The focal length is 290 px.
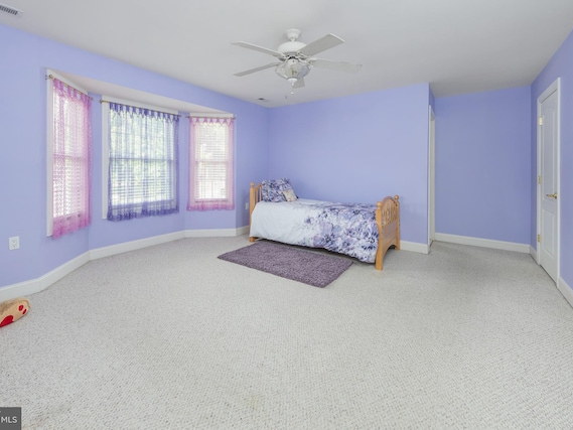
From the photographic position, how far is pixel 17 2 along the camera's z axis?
2160 millimetres

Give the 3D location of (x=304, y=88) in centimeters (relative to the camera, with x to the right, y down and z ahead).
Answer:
(26, -192, 446)

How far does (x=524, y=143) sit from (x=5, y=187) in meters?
6.22

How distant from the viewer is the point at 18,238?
257cm

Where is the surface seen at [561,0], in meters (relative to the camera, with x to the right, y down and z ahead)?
(2.01, -1.58, 2.25)

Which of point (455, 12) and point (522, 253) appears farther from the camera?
point (522, 253)

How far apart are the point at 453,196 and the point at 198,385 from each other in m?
4.80

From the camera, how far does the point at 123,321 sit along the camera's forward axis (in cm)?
217

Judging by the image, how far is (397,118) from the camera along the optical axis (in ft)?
14.6

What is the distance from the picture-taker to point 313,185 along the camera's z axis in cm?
539

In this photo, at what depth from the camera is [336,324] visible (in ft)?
7.28

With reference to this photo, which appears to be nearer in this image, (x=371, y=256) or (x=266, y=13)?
(x=266, y=13)

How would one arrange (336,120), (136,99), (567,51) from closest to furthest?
(567,51), (136,99), (336,120)

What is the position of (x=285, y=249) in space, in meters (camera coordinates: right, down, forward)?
(-0.02, 0.51, 4.37)

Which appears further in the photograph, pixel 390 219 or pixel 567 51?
pixel 390 219

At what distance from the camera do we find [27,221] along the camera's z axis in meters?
2.63

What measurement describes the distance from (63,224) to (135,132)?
5.42 feet

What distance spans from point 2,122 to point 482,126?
590 centimetres

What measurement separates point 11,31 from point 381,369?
3956 millimetres

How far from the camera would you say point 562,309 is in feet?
8.29

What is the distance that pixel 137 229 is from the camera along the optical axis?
4.24 meters

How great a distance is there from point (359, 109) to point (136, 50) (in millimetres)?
3268

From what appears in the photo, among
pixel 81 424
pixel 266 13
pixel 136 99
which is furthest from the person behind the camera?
pixel 136 99
